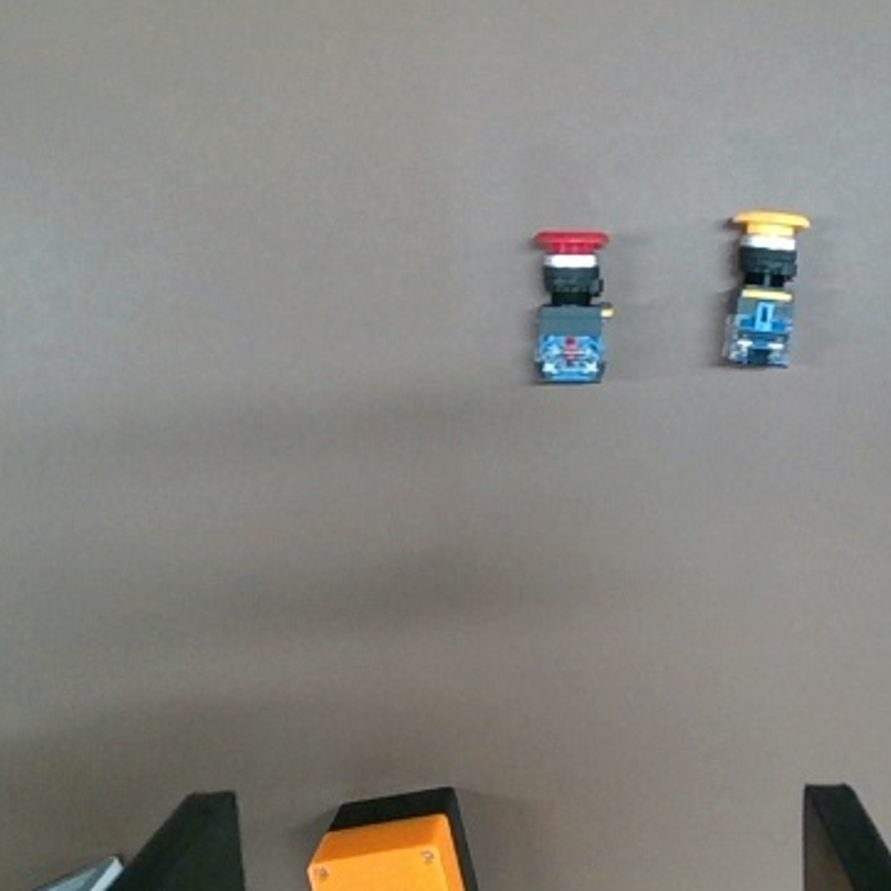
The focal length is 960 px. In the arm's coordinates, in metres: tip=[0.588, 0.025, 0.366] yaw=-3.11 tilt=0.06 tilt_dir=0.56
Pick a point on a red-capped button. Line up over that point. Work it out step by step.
Red-capped button: pixel (560, 241)
Going straight down, the gripper lands at: (592, 467)
Offset right in the picture ≈ -0.013 m
Offset up in the picture ≈ 0.119 m
Picture right, in the arm's axes = (cos(yaw), sin(yaw)) = (cos(-3.11), sin(-3.11)) = (-1.000, -0.032)
Picture up, in the arm's axes = (-sin(yaw), cos(yaw)) = (0.032, -1.000)
Move = offset right * picture right + offset up * picture up = -0.013 * (-1.000, -0.032) + 0.119 * (0.032, -1.000) = (0.017, -0.119) m
Target = tip + move = (0.588, 0.025) + (0.017, -0.119) = (0.605, -0.094) m
Length of the move = sqrt(0.017^2 + (-0.119)^2) = 0.120 m
Lined up before the move (within 0.02 m)? 0.120 >= 0.02, so no
